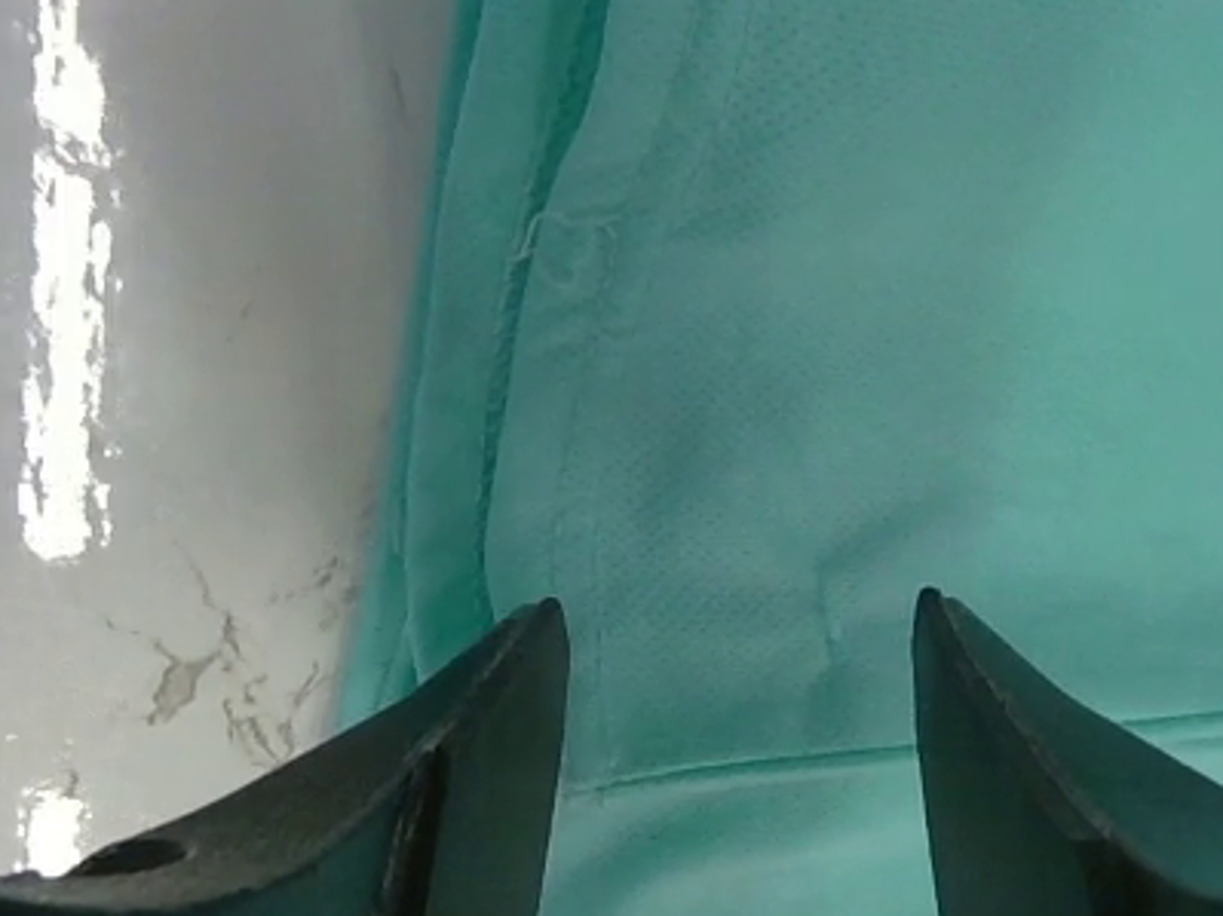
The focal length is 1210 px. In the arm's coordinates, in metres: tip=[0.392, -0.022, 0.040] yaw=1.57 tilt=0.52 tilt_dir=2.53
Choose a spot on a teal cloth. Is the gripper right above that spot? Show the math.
Teal cloth: pixel (930, 212)
Spot straight below the gripper: (685, 543)
Error right in the picture ≈ 0.035 m
Error up in the picture ≈ 0.043 m
Picture right, in the arm's axes = (cos(yaw), sin(yaw)) = (cos(1.57), sin(1.57)) = (0.001, 1.000)
Picture up, in the arm's axes = (-sin(yaw), cos(yaw)) = (-1.000, 0.001)
Move = error right × picture right + error up × picture up = 0.035 × (0.001, 1.000) + 0.043 × (-1.000, 0.001) = (-0.043, 0.035) m
Target = tip + move = (0.392, -0.022) + (-0.043, 0.035) = (0.349, 0.013) m
Distance to move = √((-0.043)² + 0.035²) = 0.055 m
Lined up (within 0.02 m)? 0.055 ≥ 0.02, so no
